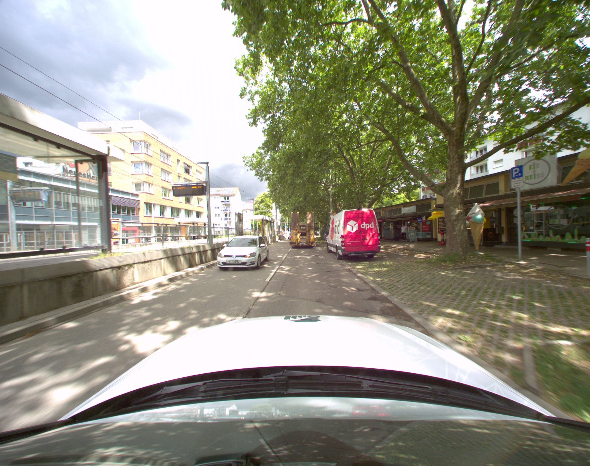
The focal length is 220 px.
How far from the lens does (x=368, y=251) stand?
10.7 m

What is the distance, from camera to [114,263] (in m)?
5.49

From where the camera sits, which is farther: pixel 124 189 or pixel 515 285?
pixel 124 189

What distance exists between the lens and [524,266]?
7.03 m

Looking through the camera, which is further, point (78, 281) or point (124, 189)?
point (124, 189)

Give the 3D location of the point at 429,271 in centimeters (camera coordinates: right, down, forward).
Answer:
(433, 132, 734)

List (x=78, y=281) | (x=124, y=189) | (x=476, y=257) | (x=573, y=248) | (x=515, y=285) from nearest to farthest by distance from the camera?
(x=78, y=281), (x=515, y=285), (x=476, y=257), (x=573, y=248), (x=124, y=189)

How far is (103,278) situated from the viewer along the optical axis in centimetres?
517

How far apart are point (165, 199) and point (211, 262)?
29069 mm

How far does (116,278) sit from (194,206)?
135 ft

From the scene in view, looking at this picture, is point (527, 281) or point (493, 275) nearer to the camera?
point (527, 281)

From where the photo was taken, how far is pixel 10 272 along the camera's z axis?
3.50m

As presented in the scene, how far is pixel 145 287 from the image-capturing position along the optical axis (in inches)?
235

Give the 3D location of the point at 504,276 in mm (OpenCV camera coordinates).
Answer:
(5885, 1260, 6338)

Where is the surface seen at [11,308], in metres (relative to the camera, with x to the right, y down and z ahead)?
(-4.61, 1.21, 3.54)

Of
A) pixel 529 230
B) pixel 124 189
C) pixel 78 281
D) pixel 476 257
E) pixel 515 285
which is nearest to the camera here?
pixel 78 281

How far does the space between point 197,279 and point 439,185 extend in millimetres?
10353

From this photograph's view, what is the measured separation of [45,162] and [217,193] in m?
71.0

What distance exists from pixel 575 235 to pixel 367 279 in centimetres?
907

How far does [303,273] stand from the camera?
817 cm

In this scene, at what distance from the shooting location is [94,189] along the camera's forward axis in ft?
17.0

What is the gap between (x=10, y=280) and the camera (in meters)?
3.51

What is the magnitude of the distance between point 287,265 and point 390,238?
1849cm
